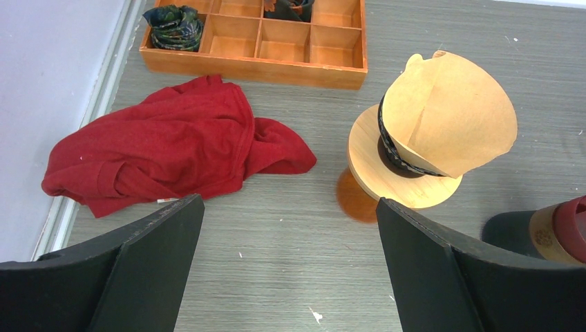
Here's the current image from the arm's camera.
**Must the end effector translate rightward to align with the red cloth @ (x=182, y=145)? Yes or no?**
no

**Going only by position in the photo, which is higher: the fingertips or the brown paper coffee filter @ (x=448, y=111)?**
the brown paper coffee filter @ (x=448, y=111)

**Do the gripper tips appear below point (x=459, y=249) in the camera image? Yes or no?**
no

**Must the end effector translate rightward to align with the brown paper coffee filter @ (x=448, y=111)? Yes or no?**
yes

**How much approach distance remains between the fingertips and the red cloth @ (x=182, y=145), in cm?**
about 18.7 centimeters

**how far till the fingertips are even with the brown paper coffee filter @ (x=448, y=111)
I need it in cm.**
about 13.2 centimeters

